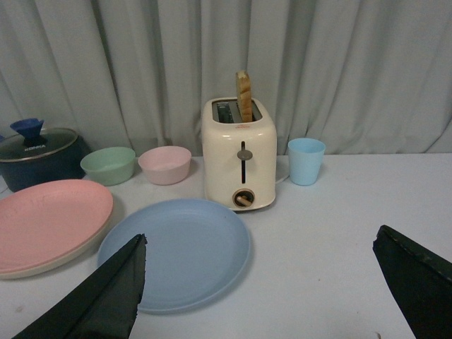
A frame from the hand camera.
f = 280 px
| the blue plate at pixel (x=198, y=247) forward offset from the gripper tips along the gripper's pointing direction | 25 cm |
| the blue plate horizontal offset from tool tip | Left 5 cm |
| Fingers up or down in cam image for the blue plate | Down |
